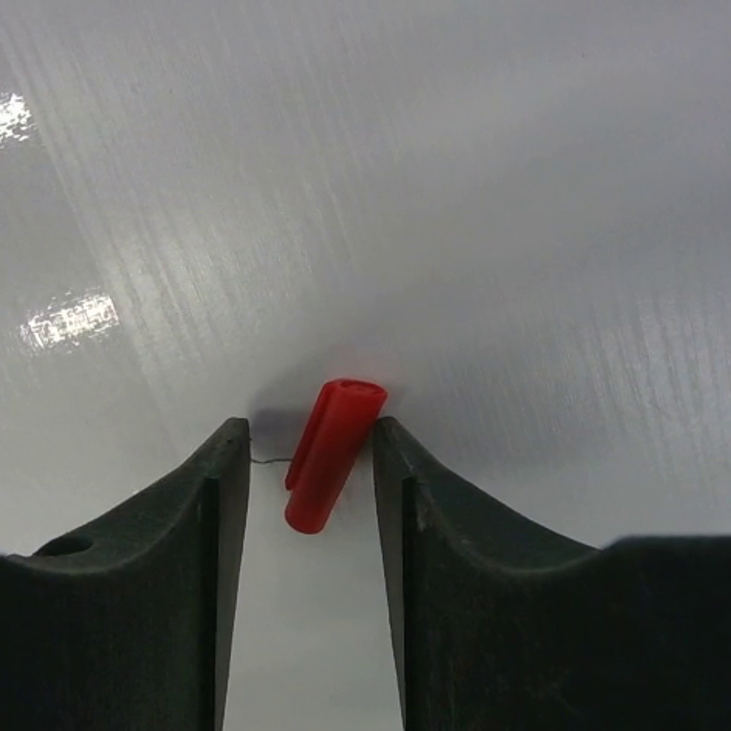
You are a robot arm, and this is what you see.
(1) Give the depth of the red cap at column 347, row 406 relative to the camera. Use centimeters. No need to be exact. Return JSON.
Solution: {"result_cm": 14}
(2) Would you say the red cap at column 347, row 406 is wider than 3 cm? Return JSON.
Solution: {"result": false}
